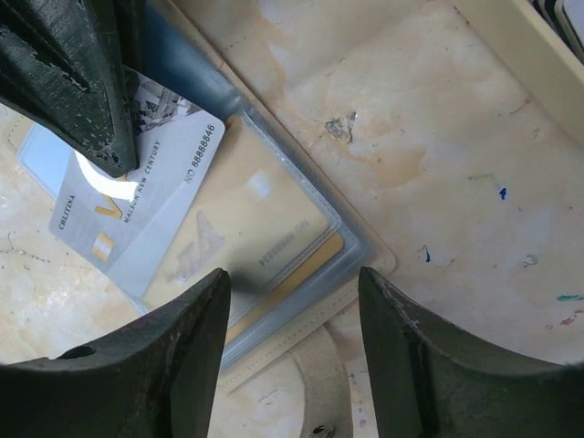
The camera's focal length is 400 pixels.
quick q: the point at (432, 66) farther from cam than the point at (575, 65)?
Yes
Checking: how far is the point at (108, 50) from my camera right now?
11.6 cm
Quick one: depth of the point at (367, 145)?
14.5 cm
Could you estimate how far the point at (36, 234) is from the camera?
19.8 cm
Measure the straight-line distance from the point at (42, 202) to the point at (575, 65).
21.5 cm
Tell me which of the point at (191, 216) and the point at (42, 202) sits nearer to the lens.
The point at (191, 216)
